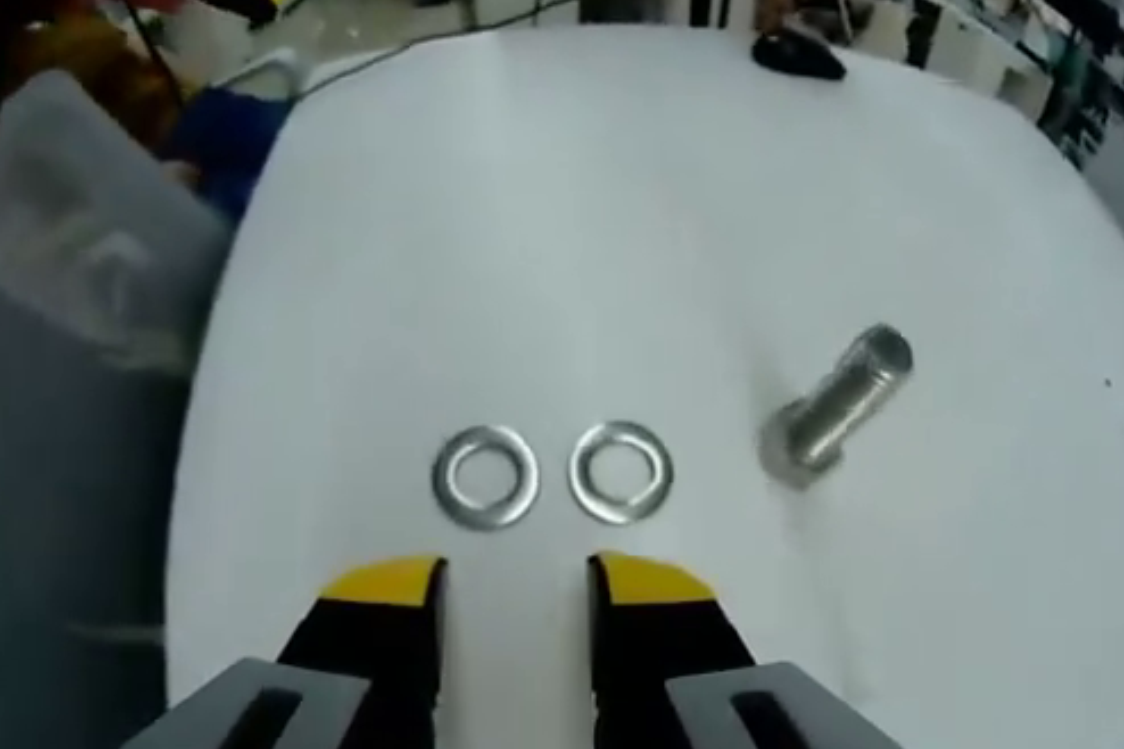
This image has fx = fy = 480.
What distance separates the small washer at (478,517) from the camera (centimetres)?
14.5 cm

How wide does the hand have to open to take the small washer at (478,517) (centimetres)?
3.4 cm

